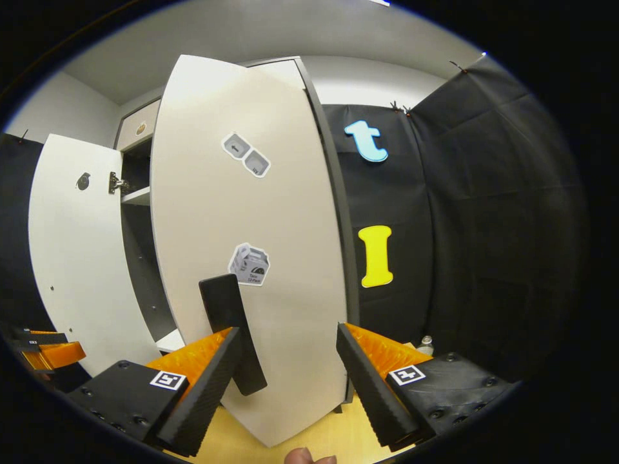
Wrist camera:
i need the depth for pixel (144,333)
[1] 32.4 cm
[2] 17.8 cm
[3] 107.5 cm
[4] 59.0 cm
[1]
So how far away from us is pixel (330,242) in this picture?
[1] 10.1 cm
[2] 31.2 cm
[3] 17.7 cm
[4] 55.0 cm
[2]
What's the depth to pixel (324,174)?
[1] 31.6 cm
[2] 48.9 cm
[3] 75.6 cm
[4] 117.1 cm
[1]
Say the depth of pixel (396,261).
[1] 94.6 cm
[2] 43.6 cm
[1]
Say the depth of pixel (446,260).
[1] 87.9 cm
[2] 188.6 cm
[1]
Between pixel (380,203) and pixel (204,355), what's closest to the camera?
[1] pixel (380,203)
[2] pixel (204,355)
[2]
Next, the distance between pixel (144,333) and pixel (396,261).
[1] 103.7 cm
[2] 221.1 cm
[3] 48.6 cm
[1]
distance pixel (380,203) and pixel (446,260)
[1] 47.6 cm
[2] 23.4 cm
[1]
